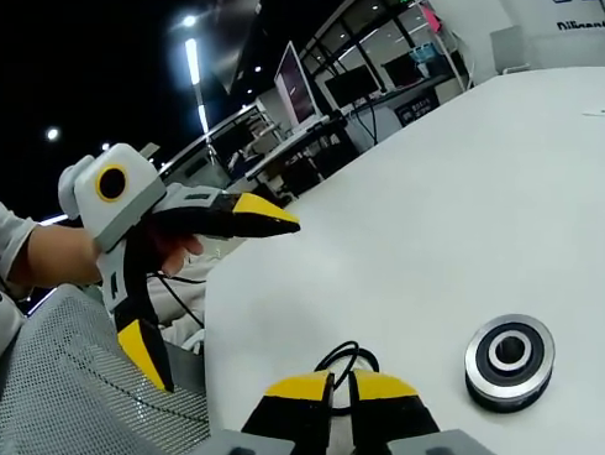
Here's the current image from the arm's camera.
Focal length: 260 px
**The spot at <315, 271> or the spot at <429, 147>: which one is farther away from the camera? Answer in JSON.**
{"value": "spot at <429, 147>"}

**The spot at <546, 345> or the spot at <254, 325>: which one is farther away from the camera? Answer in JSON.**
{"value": "spot at <254, 325>"}

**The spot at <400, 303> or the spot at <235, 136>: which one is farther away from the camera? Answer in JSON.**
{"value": "spot at <235, 136>"}

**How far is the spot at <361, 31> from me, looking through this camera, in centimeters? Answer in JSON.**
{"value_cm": 346.3}

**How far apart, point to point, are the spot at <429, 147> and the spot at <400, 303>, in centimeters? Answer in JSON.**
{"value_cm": 32.5}

